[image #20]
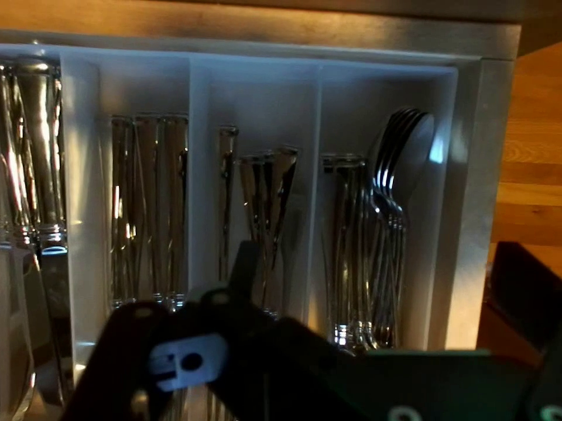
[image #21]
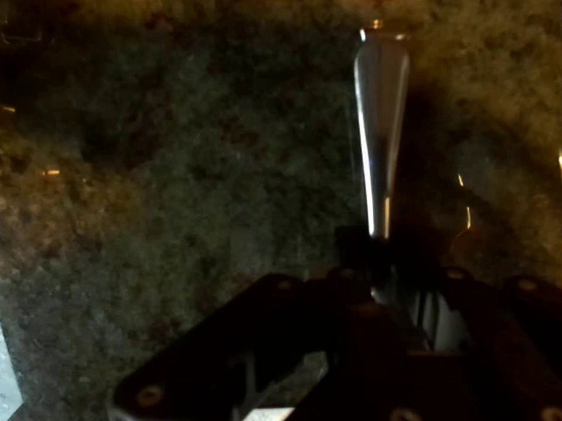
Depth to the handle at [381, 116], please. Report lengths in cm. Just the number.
15.4
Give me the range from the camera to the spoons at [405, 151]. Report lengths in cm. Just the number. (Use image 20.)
24.5
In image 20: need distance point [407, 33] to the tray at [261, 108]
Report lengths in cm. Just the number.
9.6
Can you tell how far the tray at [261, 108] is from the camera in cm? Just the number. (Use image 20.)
27.2
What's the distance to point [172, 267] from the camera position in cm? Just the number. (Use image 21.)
17.5
